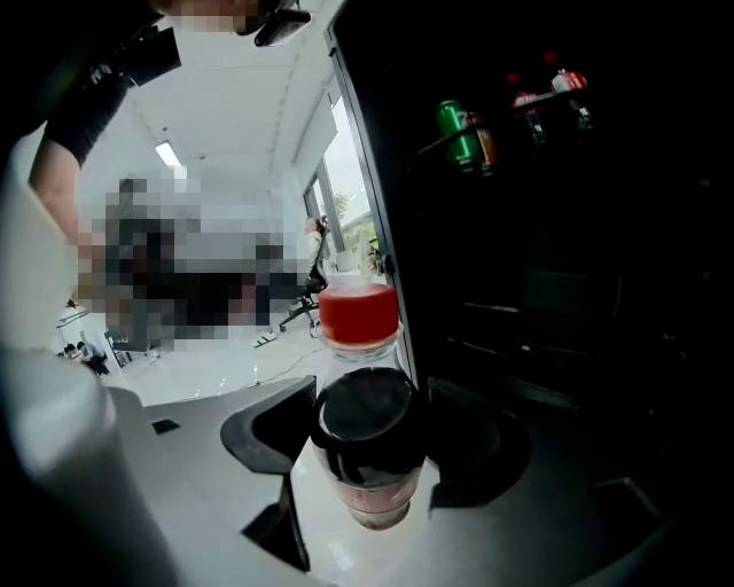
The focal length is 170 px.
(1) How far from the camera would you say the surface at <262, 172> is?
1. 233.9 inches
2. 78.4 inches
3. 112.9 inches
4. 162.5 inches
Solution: 3. 112.9 inches
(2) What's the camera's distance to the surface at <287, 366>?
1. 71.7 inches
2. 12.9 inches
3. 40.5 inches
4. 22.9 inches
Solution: 3. 40.5 inches
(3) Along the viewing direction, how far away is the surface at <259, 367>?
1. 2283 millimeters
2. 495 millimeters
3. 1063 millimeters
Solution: 3. 1063 millimeters
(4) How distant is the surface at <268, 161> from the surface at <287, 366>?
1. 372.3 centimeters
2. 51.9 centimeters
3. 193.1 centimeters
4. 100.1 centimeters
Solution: 1. 372.3 centimeters
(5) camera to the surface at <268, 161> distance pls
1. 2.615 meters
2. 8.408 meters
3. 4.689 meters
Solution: 1. 2.615 meters
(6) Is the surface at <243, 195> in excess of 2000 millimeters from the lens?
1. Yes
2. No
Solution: 1. Yes
